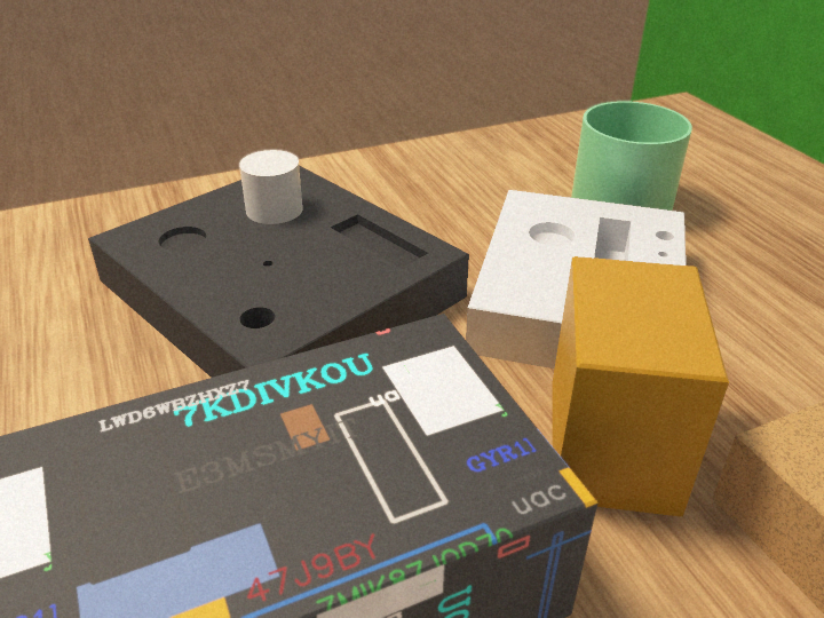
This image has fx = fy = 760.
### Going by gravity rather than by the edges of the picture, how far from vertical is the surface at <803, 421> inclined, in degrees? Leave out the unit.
90

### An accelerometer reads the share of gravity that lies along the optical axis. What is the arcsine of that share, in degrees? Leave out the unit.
37

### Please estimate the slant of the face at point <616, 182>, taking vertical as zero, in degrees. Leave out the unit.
0

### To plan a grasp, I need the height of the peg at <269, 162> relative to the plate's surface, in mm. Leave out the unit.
26

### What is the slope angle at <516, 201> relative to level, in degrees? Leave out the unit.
0

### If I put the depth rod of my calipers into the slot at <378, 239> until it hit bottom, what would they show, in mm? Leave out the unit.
5

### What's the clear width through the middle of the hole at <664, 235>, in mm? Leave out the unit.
9

